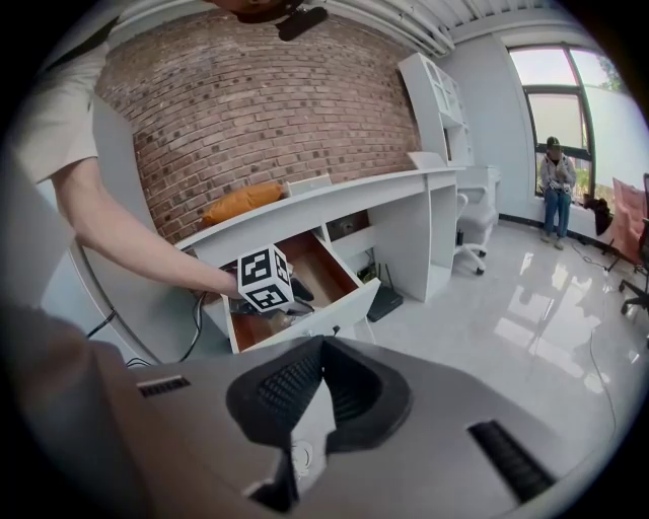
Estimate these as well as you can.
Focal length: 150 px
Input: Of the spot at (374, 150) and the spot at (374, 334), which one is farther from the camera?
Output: The spot at (374, 150), by depth.
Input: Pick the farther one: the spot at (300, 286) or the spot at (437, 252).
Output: The more distant is the spot at (437, 252).
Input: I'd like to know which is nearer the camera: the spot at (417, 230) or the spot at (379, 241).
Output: The nearer one is the spot at (417, 230).
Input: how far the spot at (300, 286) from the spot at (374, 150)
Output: I'd say 119.2 cm.
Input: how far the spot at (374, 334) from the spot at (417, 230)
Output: Approximately 59.7 cm.
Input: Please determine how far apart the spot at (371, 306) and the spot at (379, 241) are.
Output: Close to 42.6 cm.
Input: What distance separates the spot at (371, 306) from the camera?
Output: Depth: 89.1 cm.
